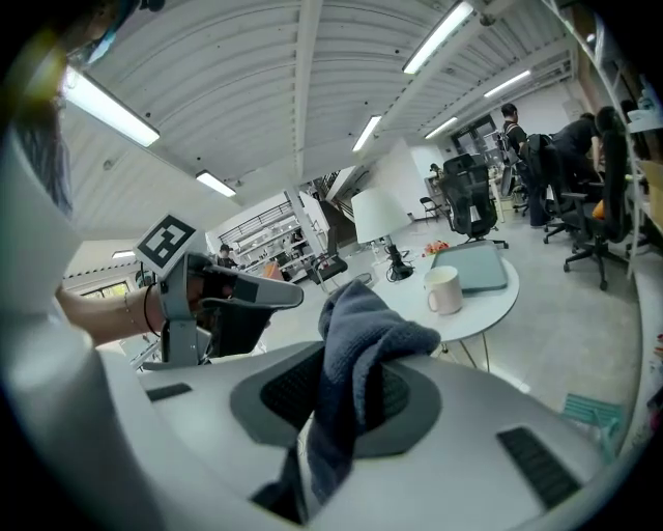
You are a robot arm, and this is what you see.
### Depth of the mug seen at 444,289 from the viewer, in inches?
11.5

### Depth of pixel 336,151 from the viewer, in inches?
134.1

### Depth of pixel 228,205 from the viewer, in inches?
134.5

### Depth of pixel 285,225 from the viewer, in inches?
160.7

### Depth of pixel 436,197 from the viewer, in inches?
147.6

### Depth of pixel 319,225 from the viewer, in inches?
196.0

